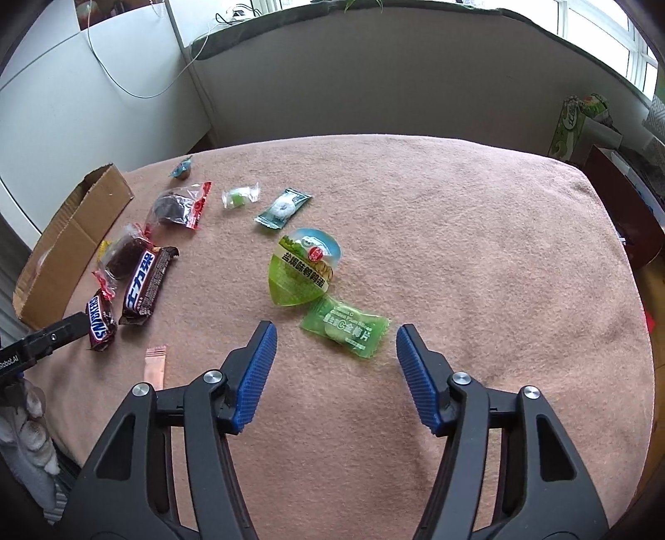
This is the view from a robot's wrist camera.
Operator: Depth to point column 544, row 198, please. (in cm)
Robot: 17.3 cm
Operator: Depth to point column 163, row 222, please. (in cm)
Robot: 20.6 cm
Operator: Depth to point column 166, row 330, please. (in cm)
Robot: 15.4 cm
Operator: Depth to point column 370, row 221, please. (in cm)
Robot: 18.4 cm
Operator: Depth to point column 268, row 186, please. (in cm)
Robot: 22.7 cm
